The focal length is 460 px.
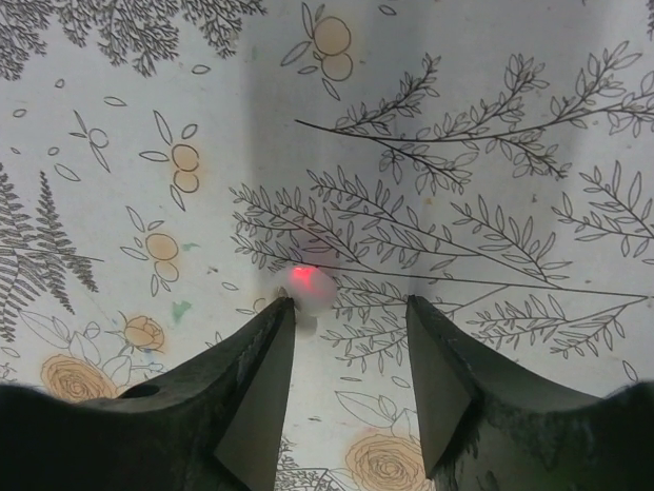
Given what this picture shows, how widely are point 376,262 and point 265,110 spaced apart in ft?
0.19

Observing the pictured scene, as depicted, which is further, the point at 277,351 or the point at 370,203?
the point at 370,203

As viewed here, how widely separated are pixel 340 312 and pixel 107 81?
10.6cm

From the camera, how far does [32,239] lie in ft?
0.60

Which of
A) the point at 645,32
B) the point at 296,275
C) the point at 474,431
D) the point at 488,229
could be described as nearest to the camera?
the point at 474,431

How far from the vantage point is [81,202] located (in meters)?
0.17

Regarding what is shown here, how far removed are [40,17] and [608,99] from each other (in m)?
0.17

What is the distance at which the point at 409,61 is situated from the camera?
0.12 m

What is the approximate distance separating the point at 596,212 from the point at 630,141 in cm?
2.1

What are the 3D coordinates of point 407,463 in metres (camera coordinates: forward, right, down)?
(0.184, 0.033, 0.089)

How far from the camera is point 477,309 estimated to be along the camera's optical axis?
146 mm

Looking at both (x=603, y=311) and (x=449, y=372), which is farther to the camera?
(x=603, y=311)

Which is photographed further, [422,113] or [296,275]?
[296,275]

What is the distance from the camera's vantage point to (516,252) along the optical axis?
0.443 ft

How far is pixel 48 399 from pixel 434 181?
11.4 centimetres

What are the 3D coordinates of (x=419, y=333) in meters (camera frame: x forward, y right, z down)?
(0.120, 0.025, 0.023)

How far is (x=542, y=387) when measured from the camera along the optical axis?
7.5cm

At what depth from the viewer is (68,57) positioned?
5.76 inches

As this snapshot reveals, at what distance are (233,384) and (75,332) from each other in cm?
14.9

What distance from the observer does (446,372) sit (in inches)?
3.40

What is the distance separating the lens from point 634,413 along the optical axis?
3.3 cm

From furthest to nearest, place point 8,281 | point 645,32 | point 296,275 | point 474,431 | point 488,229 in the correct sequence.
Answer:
point 8,281 → point 296,275 → point 488,229 → point 645,32 → point 474,431

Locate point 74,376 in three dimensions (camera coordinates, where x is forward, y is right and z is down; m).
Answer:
(0.213, -0.115, 0.060)
